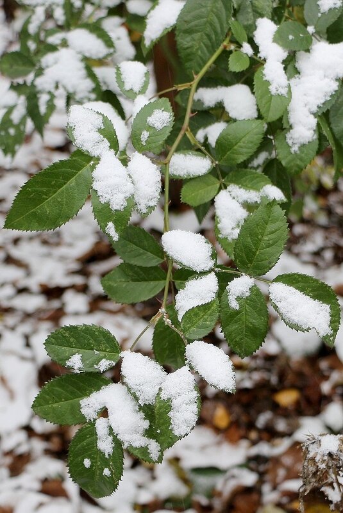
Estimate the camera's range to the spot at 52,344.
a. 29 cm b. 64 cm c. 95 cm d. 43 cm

a.

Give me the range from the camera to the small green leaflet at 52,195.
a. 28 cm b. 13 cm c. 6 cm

a.

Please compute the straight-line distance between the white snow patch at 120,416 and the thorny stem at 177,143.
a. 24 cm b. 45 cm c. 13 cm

c.

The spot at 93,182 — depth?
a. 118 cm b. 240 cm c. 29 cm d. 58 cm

c.

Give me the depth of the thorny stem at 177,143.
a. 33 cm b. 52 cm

a.

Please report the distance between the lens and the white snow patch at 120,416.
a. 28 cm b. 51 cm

a.

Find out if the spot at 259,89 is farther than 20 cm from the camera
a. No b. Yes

b.

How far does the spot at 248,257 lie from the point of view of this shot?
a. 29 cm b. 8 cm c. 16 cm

a.

